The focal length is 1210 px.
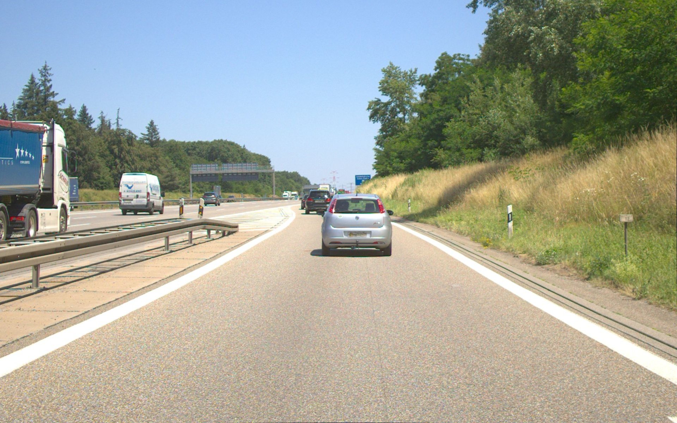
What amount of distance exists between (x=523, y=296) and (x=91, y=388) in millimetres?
9613

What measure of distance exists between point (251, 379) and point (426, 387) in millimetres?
1415

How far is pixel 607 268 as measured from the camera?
19861 millimetres

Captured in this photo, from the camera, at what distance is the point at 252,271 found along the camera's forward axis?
2247 cm

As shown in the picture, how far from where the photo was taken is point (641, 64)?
3887cm

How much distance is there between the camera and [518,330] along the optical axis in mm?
13193

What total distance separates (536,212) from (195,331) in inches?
1075

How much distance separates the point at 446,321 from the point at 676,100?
26560 millimetres

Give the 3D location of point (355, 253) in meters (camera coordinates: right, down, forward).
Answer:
(0.46, 1.11, 29.15)

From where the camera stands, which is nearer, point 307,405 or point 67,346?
point 307,405

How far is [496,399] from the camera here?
8.73 meters

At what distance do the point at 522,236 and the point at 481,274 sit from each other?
1117 centimetres

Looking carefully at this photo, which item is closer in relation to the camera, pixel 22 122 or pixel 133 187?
pixel 22 122

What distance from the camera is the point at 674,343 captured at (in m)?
12.2

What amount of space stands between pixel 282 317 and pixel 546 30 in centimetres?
4456

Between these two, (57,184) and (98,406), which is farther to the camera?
(57,184)

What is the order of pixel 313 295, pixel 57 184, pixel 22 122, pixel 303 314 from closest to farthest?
pixel 303 314
pixel 313 295
pixel 22 122
pixel 57 184

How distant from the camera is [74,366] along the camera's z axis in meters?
10.3

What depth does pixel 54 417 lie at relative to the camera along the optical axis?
26.4ft

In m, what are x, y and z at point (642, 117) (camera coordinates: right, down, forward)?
(10.76, -3.12, 42.50)

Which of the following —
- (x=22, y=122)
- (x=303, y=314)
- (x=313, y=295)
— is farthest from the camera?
(x=22, y=122)

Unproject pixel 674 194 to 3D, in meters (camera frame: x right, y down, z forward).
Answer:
(6.57, -0.24, 23.52)

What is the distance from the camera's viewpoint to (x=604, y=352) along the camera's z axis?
11.5 metres
